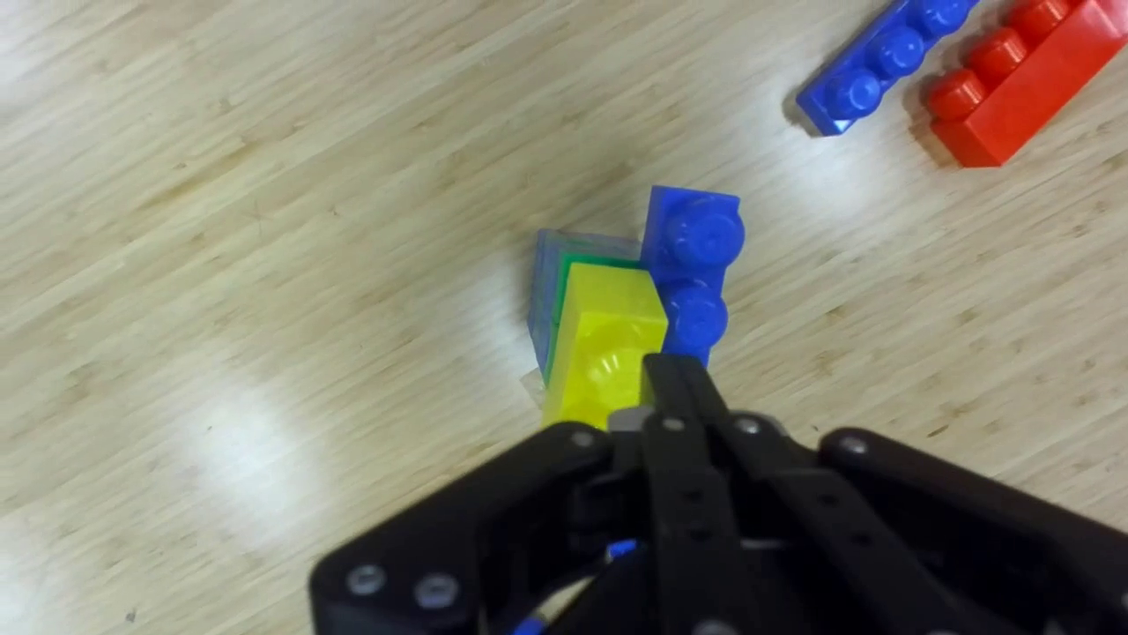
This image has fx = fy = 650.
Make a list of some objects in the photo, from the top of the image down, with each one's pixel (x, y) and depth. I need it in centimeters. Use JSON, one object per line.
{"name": "red toy brick", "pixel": [1021, 74], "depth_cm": 37.2}
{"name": "blue toy brick", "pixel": [851, 87], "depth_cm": 35.9}
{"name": "blue toy brick", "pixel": [691, 239], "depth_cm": 23.9}

